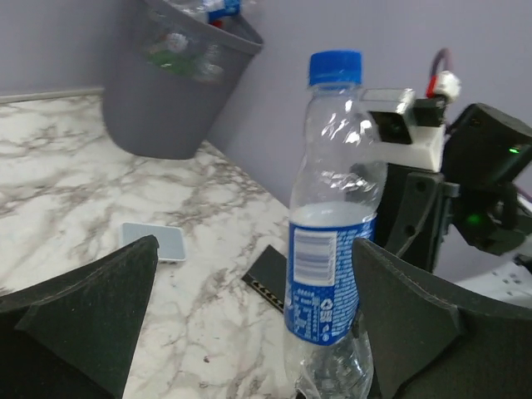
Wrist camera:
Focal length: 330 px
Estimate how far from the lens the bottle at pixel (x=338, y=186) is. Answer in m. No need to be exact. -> 0.18 m from the camera.
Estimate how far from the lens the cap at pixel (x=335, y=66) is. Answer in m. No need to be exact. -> 0.18 m from the camera.
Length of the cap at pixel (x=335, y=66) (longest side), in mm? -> Around 29 mm, longest side.
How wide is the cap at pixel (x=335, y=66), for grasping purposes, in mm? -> Somewhere near 16 mm.
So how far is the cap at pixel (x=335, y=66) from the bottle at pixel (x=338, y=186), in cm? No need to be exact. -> Just about 7 cm.
